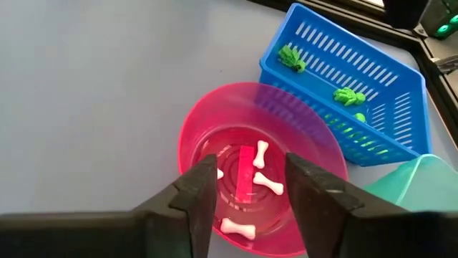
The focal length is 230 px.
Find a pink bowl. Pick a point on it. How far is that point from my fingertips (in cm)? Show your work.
Where the fingertips would meet: pixel (251, 168), depth ≈ 10.9 cm
Pink bowl: pixel (208, 115), depth ≈ 17.7 cm
Forward = object depth - fingertip depth = 17.7 - 10.9 = 6.8 cm
Right of the fingertips ≈ -2.6 cm
Down from the fingertips ≈ -2.9 cm
Distance = sqrt(forward^2 + right^2 + down^2) = sqrt(6.8^2 + (-2.6)^2 + (-2.9)^2) = 7.8 cm
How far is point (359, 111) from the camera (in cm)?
26.1
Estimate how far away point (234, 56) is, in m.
0.26
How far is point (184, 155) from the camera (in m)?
0.15
